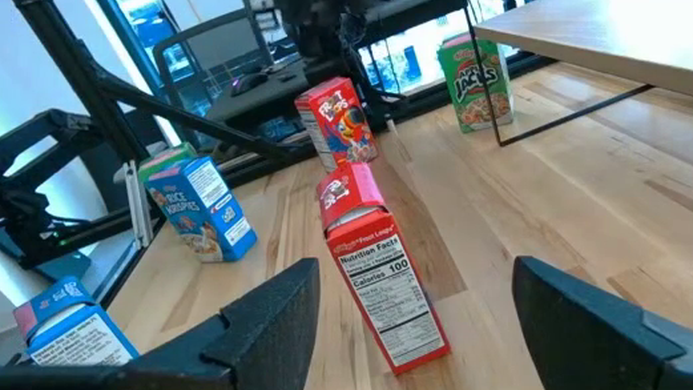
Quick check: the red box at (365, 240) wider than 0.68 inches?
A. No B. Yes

B. Yes

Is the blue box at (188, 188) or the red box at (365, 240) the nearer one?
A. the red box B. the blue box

A. the red box

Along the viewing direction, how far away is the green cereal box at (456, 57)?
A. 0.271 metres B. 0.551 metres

B. 0.551 metres

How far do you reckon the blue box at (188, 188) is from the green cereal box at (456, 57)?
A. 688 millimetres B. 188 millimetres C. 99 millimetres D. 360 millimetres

D. 360 millimetres

